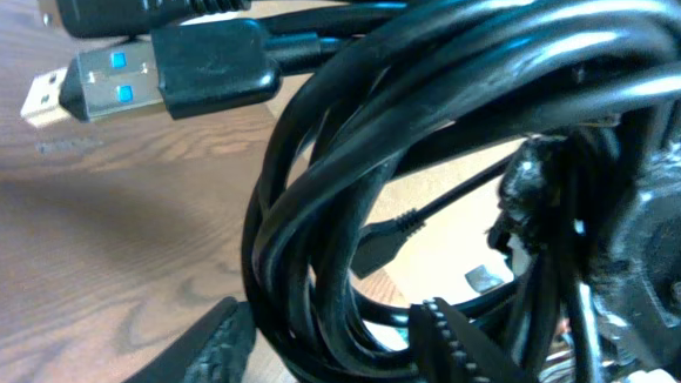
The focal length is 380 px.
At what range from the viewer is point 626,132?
85mm

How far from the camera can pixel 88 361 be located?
0.365 metres

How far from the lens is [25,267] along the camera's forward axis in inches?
14.55

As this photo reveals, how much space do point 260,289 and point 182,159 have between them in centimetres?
56.7

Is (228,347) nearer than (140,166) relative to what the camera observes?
Yes

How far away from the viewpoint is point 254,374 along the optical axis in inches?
19.25

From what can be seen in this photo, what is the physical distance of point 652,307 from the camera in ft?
0.374

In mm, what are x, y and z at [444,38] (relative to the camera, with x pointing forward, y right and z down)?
(77, 21, -31)

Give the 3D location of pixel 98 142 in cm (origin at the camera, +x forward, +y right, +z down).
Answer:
(51.4, -33.2, -6.7)

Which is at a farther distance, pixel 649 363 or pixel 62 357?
pixel 62 357

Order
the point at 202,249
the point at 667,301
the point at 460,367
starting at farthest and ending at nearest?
the point at 202,249, the point at 667,301, the point at 460,367

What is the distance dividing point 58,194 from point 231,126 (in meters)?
0.384

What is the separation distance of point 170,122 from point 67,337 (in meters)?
0.384

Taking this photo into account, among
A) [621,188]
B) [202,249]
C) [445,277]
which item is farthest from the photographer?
[445,277]

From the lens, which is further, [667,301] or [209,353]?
[667,301]

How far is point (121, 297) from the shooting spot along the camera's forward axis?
42.1cm

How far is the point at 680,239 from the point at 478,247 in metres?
0.734

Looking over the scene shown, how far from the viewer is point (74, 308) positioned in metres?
0.381

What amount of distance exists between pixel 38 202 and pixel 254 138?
17.60 inches

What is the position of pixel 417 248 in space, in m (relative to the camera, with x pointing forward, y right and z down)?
(0.861, 0.172, 0.128)

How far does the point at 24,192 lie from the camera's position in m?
0.408

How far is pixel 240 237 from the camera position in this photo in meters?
0.611
